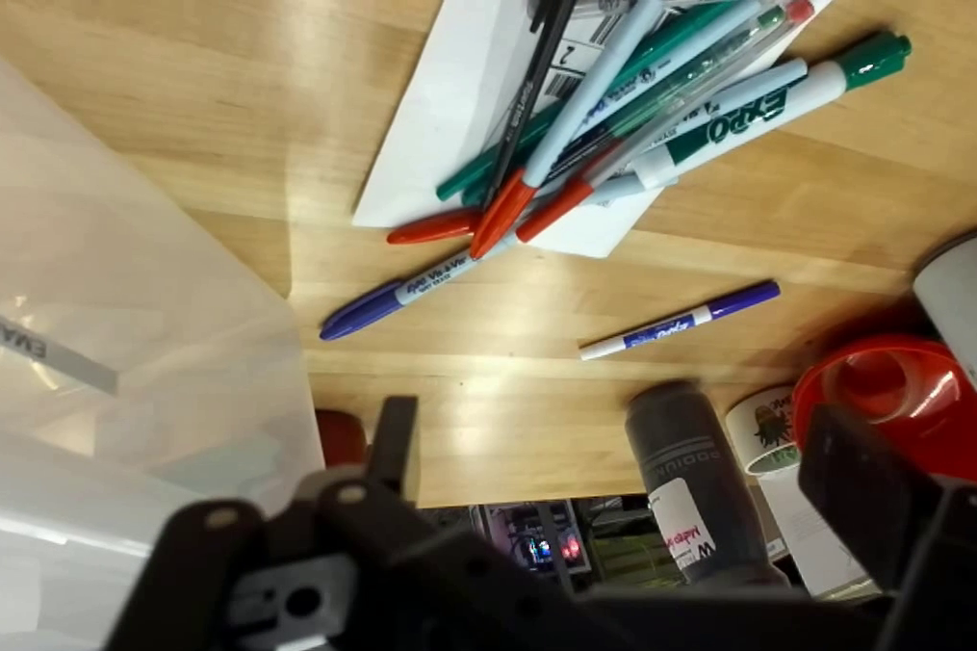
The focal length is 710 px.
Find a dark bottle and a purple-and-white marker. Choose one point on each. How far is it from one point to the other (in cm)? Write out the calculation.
Dark bottle: at (686, 473), depth ≈ 54.8 cm
Purple-and-white marker: at (681, 321), depth ≈ 48.3 cm
Gap in the image plane ≈ 11.8 cm
Depth gap = 54.8 − 48.3 = 6.5 cm
Distance = √(gap in the image plane² + depth gap²) = √(11.8² + 6.5²) = 13.5 cm
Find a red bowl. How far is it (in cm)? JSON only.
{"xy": [964, 424], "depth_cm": 55.3}
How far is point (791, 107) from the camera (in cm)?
31.0
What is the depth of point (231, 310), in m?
0.308
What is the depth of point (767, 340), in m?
0.568
